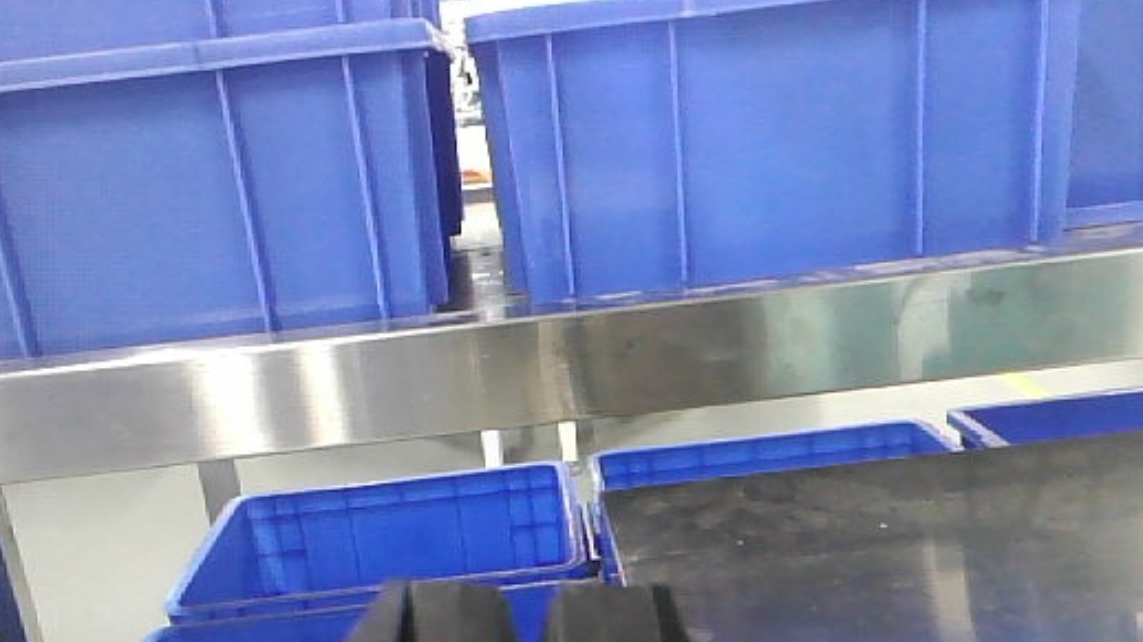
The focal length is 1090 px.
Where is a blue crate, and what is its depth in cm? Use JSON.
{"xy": [852, 111], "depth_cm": 61.0}
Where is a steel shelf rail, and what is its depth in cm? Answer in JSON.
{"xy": [1122, 292], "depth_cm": 57.0}
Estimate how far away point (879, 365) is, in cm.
58.0
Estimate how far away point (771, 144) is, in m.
0.614
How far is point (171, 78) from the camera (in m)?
0.572
